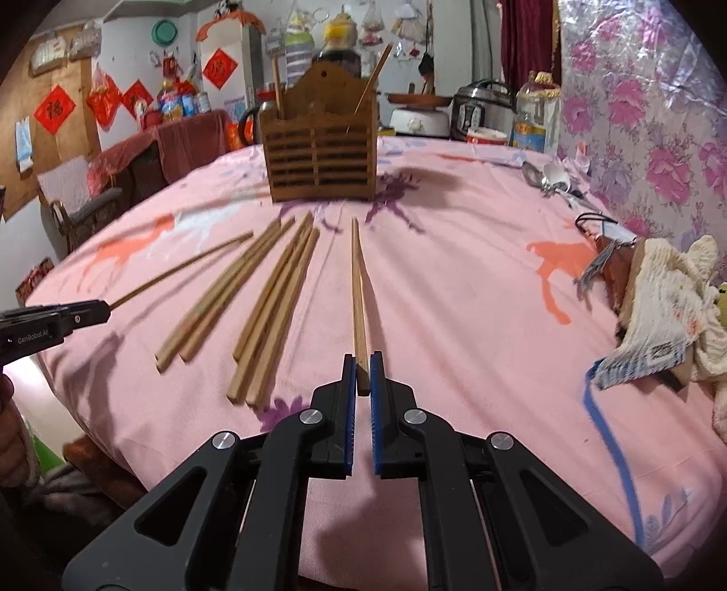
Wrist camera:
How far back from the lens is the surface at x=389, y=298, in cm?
19.3 centimetres
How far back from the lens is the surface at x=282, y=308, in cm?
19.0 centimetres
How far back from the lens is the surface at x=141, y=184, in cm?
158.2 centimetres
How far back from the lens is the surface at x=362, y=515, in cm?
8.7 centimetres
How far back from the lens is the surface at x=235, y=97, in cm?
188.8 centimetres
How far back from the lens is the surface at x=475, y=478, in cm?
6.1 centimetres
